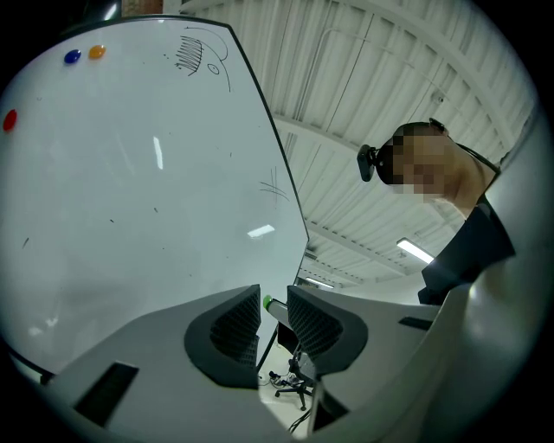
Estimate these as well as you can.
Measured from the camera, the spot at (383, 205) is 1.70 m away.
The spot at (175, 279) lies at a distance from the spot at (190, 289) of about 0.04 m.
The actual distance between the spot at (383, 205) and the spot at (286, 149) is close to 1.70 m.
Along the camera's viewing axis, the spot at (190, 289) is 0.23 m out.
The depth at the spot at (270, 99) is 1.22 m.
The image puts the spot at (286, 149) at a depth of 1.69 m.
